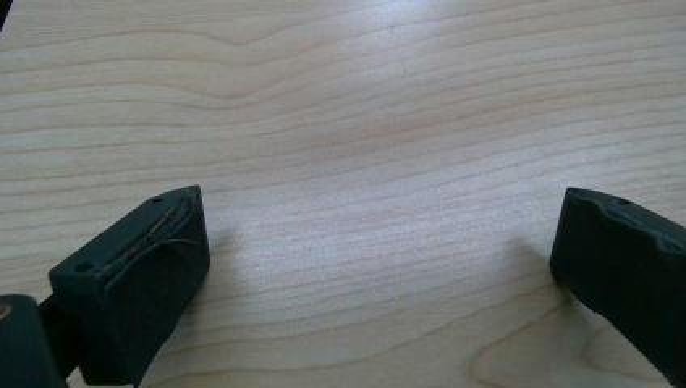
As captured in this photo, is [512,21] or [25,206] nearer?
[25,206]

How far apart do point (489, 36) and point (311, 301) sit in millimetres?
114

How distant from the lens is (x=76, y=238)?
10.0cm

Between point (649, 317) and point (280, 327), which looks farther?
point (280, 327)

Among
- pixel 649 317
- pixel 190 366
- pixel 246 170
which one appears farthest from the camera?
pixel 246 170

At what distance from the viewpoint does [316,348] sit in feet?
0.287

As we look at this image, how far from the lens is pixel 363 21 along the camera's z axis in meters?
0.134

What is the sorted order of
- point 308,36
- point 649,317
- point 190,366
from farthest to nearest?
point 308,36 → point 190,366 → point 649,317

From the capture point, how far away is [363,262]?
3.78 inches

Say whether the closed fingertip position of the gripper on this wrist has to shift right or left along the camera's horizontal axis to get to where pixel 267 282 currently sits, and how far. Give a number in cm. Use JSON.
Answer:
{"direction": "left", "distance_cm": 3.0}

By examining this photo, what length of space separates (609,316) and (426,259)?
41 millimetres

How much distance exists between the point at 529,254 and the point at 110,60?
0.154 metres

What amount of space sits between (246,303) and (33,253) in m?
0.063

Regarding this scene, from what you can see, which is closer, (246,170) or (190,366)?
(190,366)

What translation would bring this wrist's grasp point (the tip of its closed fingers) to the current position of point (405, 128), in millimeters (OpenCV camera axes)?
(10, -23, 2)

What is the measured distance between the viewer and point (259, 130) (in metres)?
0.114

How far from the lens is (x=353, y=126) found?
114 mm

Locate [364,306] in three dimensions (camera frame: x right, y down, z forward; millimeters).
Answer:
(6, 29, 91)

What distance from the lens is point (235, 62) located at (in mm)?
126

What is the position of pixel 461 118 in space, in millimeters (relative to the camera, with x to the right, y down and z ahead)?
(39, -25, 115)

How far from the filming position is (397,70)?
124 millimetres

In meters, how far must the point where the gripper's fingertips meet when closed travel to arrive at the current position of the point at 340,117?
0.030

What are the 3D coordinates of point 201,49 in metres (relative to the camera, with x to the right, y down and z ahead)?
(-0.052, -0.054, 0.129)

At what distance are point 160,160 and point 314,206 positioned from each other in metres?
0.051

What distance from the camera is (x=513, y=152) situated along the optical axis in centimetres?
11.0

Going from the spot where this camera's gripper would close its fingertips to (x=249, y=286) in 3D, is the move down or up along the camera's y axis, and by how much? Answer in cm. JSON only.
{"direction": "down", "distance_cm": 2.3}

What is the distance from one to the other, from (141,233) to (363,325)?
5.6 cm
